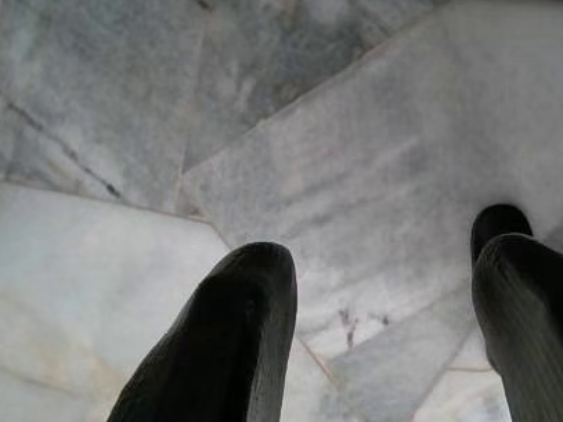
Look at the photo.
Compare the depth of the marble floor located at <386, 126> and the spot at pixel <109, 0>. Which is farther?
A) the spot at pixel <109, 0>
B) the marble floor located at <386, 126>
A
how about the spot at pixel <94, 256>, is it farther than 40 centimeters from the camera
A) Yes
B) No
A
Which object lies further away from the lens, the spot at pixel <116, 299> or the spot at pixel <477, 122>?
A) the spot at pixel <477, 122>
B) the spot at pixel <116, 299>
B
